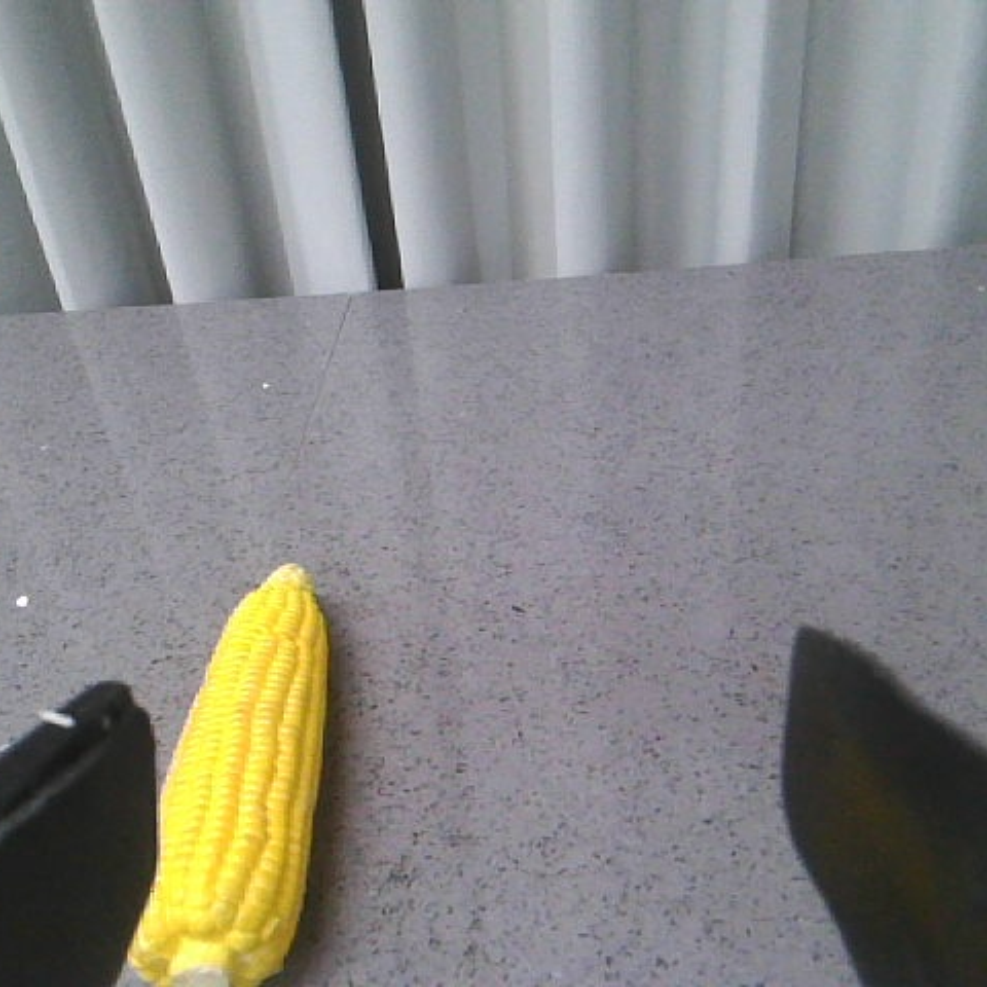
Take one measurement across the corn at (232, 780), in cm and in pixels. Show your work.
Actual span ≈ 4.9 cm
Endpoints: (169, 767), (317, 798)
Apparent span = √((317 − 169)² + (798 − 767)²) = 151 px
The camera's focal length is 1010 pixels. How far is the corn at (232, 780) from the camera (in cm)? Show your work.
Depth = focal length × actual span / apparent span = 1010 × 4.9 / 151 = 32.8 cm
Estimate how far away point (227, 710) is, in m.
0.340
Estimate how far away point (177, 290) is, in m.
0.777
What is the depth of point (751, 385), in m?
0.581
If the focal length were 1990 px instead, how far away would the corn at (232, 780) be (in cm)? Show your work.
Depth = focal length × actual span / apparent span = 1990 × 4.9 / 151 = 64.6 cm
